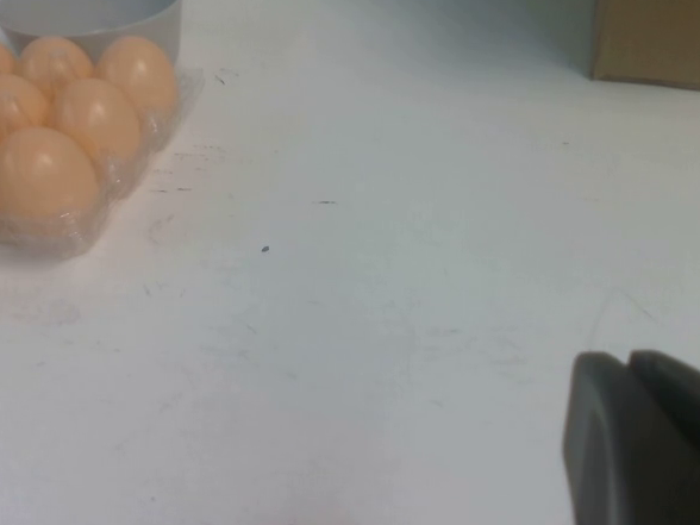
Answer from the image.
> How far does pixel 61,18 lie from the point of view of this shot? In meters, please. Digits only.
0.488
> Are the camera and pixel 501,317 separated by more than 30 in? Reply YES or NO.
NO
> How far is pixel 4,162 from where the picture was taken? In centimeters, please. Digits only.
31.6
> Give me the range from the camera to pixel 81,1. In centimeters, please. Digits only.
49.4
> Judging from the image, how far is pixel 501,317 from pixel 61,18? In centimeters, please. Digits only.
37.0
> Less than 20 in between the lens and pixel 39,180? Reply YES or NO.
YES
